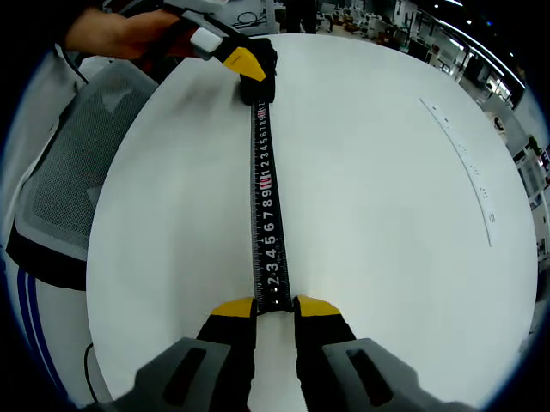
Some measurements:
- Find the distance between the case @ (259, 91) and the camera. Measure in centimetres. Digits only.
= 18.7
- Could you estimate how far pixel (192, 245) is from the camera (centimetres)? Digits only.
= 14.5
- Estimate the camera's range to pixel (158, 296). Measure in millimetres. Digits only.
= 129
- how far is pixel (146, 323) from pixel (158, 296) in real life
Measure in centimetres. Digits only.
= 3.7
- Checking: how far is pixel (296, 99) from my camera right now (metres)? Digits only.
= 0.210
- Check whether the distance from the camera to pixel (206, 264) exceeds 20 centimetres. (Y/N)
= N.
